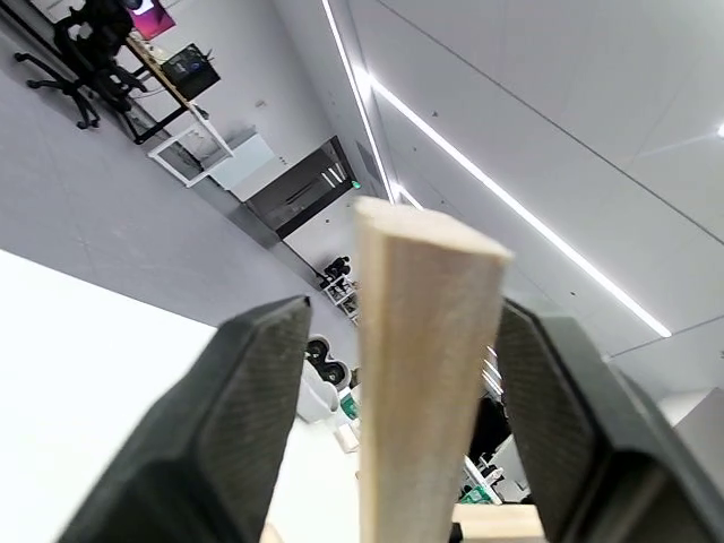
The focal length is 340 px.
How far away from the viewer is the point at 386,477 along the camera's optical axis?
0.280 feet

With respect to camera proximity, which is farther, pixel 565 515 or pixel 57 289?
pixel 57 289

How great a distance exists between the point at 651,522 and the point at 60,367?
1.513 ft

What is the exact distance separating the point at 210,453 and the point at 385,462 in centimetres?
4.3

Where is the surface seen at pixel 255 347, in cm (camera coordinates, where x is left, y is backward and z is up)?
(2.5, -6.8, -1.2)

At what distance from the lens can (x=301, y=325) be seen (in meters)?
0.093

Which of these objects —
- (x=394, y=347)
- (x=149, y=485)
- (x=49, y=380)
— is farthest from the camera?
(x=49, y=380)

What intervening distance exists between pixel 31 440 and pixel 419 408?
0.370 meters

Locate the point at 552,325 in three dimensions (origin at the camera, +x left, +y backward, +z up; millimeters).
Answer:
(-36, -72, -8)

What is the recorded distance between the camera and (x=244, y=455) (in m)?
0.064

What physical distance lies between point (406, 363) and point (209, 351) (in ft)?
0.128

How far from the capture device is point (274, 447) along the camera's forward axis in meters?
0.078

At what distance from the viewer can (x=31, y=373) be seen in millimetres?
307

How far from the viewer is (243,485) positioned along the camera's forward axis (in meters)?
0.063

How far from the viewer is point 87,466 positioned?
0.303m

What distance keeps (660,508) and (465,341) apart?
1.49 inches

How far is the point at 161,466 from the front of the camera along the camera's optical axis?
0.048 meters

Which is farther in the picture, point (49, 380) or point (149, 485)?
point (49, 380)

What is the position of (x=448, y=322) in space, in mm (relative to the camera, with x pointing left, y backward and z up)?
(-14, -70, -7)

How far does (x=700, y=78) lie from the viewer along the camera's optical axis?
59.86 inches

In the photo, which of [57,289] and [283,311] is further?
[57,289]

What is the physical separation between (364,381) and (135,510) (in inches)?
1.73

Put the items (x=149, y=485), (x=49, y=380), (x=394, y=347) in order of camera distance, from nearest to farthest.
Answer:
(x=149, y=485) < (x=394, y=347) < (x=49, y=380)
